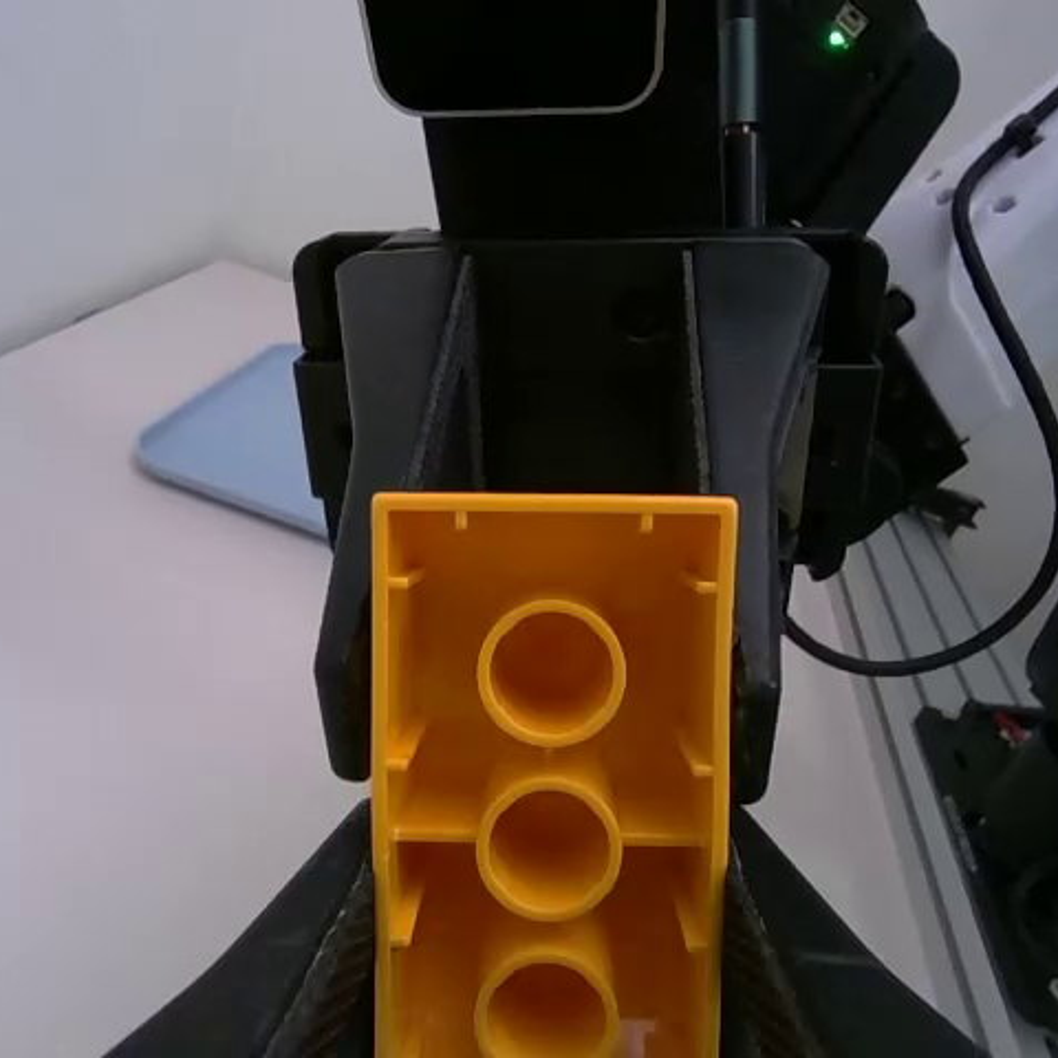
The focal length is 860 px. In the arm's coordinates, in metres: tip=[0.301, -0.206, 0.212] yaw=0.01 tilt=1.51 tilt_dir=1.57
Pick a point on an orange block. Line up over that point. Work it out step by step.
Orange block: at (554, 629)
Where the gripper would land: (536, 849)
Offset right in the picture ≈ -0.006 m (measured parallel to the ground, though from here the point appears right of the landing spot)
Offset up in the picture ≈ -0.002 m
Picture right, in the arm's axes = (cos(yaw), sin(yaw)) = (cos(0.01), sin(0.01)) = (1.000, 0.010)
Picture up, in the arm's axes = (-sin(yaw), cos(yaw)) = (-0.010, 1.000)
Move = offset right * picture right + offset up * picture up = -0.006 * (1.000, 0.010) + (-0.002) * (-0.010, 1.000) = (-0.006, -0.002) m
New position = tip + move = (0.301, -0.206) + (-0.006, -0.002) = (0.295, -0.208) m
Distance to move = sqrt((-0.006)^2 + (-0.002)^2) = 0.006 m
Lined up before the move (within 0.02 m)? 0.006 < 0.02, so yes
